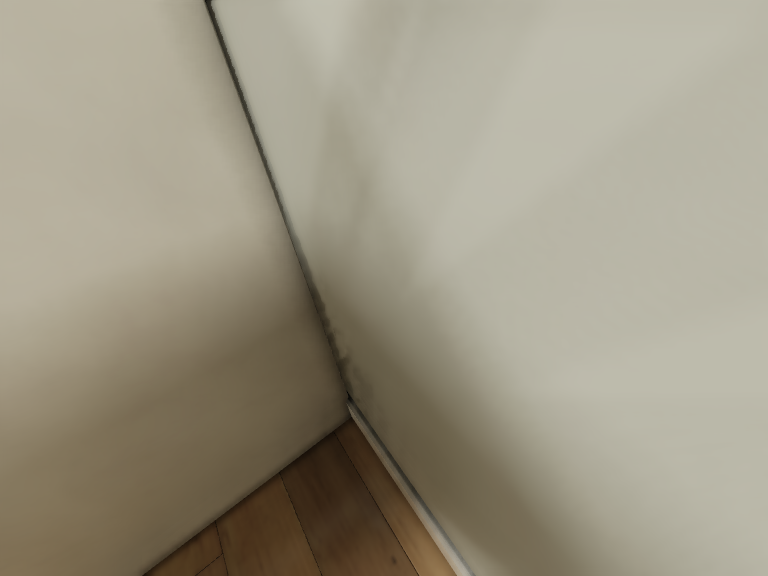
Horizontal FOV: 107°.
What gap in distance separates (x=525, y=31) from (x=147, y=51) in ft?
0.858

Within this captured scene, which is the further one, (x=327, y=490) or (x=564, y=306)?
(x=327, y=490)

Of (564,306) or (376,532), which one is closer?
(564,306)

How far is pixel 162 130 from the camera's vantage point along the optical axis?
226mm

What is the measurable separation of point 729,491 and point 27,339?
1.411 ft

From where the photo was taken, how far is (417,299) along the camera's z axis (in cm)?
16.5

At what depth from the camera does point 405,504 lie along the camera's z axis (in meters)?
0.588

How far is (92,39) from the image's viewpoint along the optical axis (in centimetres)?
18.3

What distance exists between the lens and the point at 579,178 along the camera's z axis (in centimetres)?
6.9

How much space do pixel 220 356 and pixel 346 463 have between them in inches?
16.89

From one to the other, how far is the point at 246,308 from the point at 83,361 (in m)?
0.152

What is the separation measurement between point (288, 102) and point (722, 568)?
276 mm

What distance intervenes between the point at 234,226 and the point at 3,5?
0.176 metres

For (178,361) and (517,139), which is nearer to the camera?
(517,139)

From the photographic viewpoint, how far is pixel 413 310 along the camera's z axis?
0.579 ft

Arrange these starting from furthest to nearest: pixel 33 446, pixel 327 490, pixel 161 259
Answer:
1. pixel 327 490
2. pixel 33 446
3. pixel 161 259

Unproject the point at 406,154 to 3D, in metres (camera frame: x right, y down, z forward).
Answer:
(0.009, -0.053, 0.114)

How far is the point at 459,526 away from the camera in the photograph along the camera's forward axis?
14.39 inches

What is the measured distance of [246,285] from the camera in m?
0.344

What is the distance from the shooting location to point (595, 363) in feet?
0.293

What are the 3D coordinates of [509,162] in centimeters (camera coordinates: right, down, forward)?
(3.5, -3.5, 8.1)

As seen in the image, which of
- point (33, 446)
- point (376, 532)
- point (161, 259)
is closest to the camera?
point (161, 259)

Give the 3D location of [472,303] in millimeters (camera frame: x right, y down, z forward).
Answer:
(39, 7, 125)
